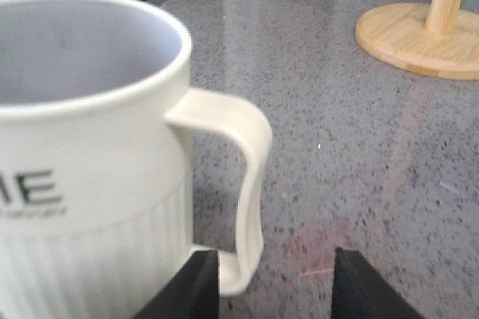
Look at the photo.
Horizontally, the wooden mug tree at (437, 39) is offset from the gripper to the right.
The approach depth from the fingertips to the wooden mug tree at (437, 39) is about 29.9 centimetres.
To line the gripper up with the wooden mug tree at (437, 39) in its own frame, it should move 12.6 centimetres right and 3.5 centimetres up.
